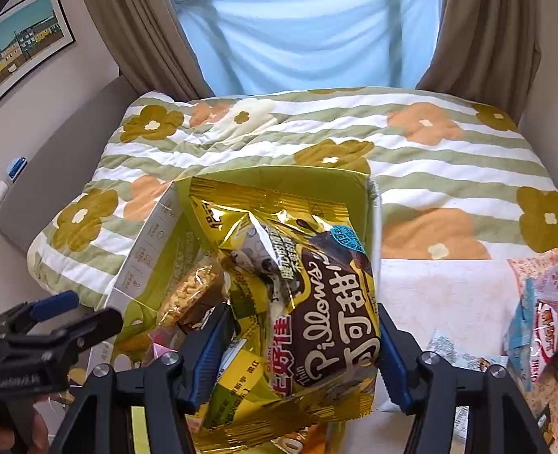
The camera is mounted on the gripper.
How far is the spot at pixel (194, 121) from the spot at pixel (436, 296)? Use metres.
approx. 1.014 meters
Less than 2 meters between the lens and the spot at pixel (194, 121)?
yes
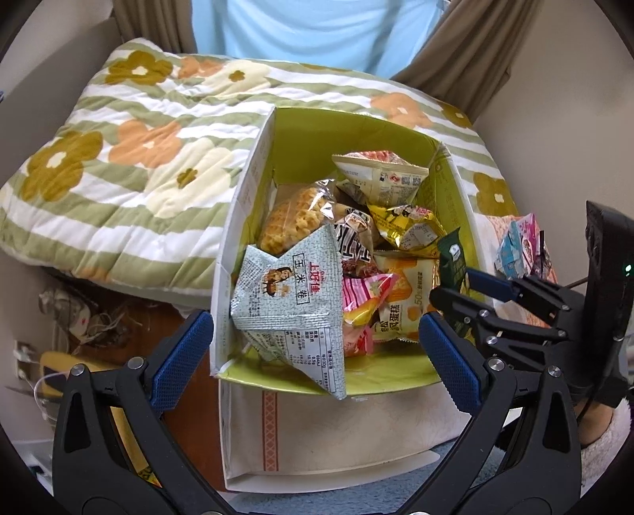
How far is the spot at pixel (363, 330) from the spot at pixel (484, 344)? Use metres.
approx. 0.127 meters
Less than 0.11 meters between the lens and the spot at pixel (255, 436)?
no
